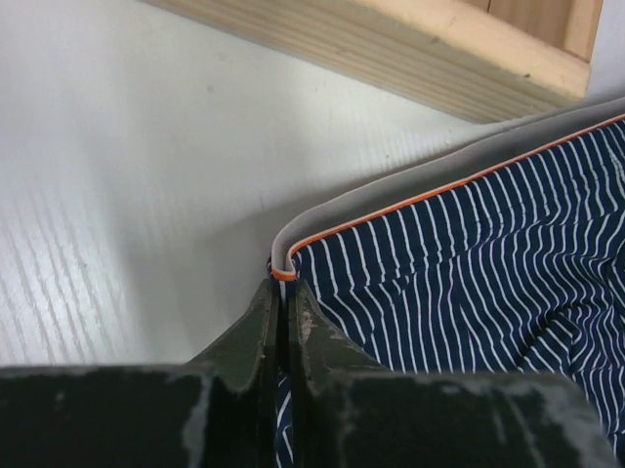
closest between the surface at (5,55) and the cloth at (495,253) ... The surface at (5,55)
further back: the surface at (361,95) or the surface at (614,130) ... The surface at (614,130)
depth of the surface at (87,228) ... 15 centimeters
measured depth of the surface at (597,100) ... 25 centimeters
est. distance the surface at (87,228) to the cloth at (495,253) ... 18 centimeters
